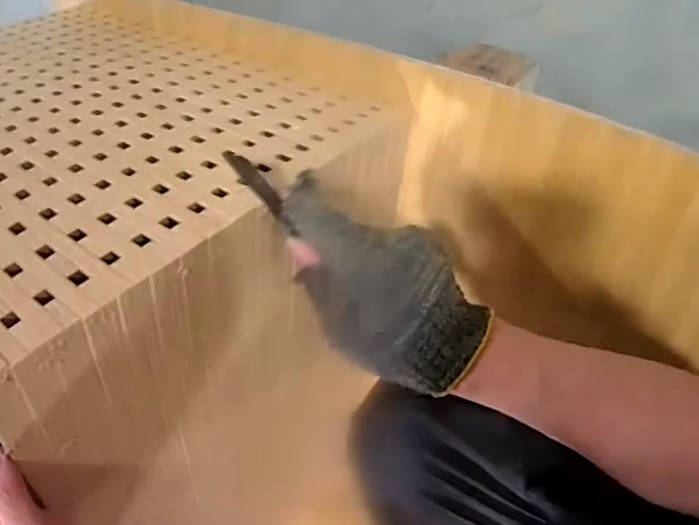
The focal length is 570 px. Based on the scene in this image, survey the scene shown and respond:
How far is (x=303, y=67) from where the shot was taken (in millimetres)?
525

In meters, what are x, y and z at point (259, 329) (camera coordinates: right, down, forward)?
(-0.065, 0.049, 0.406)

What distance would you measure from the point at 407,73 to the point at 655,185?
0.231m

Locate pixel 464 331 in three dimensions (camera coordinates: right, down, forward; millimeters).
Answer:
(65, 40, 317)

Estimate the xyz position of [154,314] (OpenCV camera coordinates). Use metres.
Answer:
(-0.103, 0.030, 0.288)

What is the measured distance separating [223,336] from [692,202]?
1.210 ft

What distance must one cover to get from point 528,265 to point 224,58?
362 millimetres

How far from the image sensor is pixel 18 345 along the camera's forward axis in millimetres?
220

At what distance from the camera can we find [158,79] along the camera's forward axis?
0.469 meters

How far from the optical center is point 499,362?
0.310 m

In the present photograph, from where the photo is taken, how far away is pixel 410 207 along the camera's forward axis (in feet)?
1.782

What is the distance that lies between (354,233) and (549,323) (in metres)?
0.305

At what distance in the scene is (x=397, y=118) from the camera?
1.568 feet

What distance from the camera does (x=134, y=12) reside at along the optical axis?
1.995ft

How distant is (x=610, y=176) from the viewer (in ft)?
1.381

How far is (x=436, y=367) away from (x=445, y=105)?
0.250 m

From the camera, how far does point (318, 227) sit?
0.313 meters
